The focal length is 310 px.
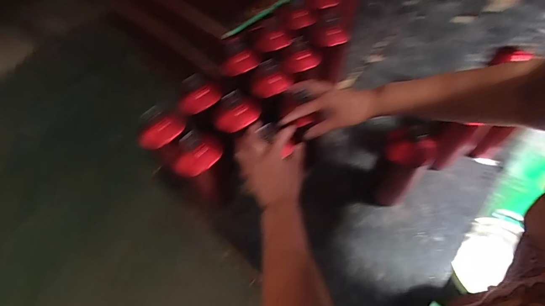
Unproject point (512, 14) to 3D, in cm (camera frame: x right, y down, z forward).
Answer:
(70.4, -40.8, 92.3)

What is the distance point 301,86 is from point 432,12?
0.674 m

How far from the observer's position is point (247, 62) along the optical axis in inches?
26.03

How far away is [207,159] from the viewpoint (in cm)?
52.9

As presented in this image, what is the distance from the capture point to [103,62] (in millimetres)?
1553

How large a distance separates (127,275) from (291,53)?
5.538 ft

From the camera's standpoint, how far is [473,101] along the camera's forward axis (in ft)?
1.444

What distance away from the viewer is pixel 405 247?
0.597 meters

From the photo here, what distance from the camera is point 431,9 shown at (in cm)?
97.4

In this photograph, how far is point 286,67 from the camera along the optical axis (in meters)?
0.631

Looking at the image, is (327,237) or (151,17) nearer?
(327,237)

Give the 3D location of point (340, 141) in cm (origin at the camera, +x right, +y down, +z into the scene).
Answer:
(15.7, -2.7, 72.6)

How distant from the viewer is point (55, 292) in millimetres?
1636

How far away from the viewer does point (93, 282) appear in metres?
1.695

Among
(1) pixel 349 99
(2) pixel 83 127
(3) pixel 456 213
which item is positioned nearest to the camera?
(1) pixel 349 99

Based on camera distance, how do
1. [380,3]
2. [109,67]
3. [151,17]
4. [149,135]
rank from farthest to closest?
[109,67] > [151,17] > [380,3] > [149,135]

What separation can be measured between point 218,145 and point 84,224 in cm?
189.7

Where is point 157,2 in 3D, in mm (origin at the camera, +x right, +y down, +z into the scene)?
(-411, -537, 1120)

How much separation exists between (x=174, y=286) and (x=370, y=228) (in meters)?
1.400

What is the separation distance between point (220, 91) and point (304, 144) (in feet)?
0.646

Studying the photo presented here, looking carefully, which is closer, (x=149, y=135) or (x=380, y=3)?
(x=149, y=135)

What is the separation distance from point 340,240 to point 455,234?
0.216 metres

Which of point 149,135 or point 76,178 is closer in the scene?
point 149,135
